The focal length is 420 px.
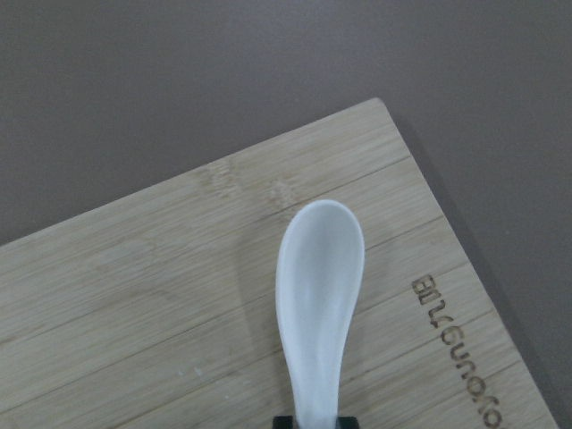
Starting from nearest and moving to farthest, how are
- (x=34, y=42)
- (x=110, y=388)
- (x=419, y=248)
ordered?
(x=110, y=388) < (x=419, y=248) < (x=34, y=42)

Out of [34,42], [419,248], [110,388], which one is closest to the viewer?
[110,388]

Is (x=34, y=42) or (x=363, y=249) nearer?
(x=363, y=249)

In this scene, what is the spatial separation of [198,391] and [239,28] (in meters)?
0.178

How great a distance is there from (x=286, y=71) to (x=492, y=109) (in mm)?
109

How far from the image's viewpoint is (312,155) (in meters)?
0.191

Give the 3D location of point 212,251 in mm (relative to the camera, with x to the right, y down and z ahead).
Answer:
(-32, 15, 178)

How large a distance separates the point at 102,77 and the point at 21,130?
46 millimetres

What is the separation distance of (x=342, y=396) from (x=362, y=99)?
141 millimetres

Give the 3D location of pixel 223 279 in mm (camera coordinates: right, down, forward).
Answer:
(-26, 26, 175)

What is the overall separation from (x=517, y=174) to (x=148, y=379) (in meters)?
0.196

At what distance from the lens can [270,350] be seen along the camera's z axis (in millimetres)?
170

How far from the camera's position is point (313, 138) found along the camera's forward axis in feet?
0.633

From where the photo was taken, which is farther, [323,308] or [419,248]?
[419,248]

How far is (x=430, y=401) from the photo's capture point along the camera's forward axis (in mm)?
168

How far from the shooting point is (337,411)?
0.150 meters

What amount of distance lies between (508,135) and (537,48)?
0.188ft

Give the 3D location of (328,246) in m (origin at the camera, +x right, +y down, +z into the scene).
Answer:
(0.017, 0.012, 0.170)

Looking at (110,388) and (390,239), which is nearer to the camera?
(110,388)

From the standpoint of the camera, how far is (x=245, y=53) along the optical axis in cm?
21.6

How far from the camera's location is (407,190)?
0.622 ft

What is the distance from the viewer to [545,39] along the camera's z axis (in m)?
0.229

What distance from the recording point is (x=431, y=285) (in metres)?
0.180
